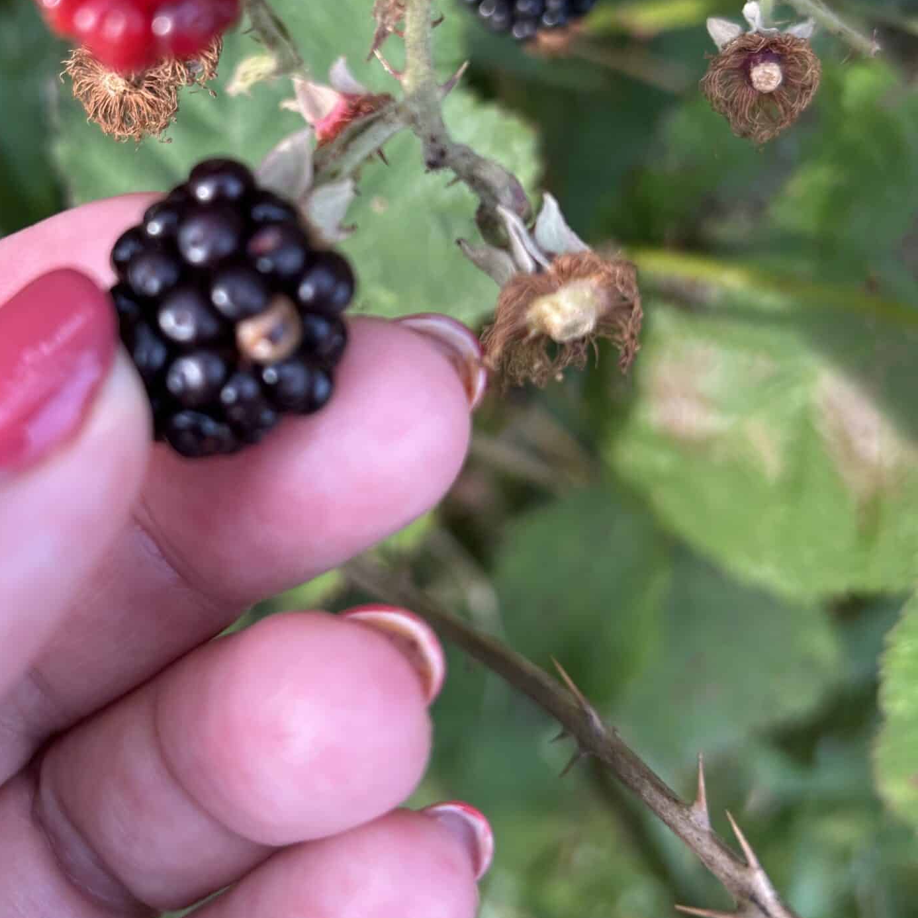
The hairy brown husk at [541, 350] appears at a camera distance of 12.9 cm.
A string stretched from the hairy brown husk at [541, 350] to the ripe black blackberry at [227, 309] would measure 2.9 cm.
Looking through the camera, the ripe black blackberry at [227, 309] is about 11.1 cm away.
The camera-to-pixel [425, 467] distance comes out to 13.2 cm.
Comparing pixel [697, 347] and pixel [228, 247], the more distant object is pixel [697, 347].
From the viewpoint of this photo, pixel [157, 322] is 11.5 cm away.
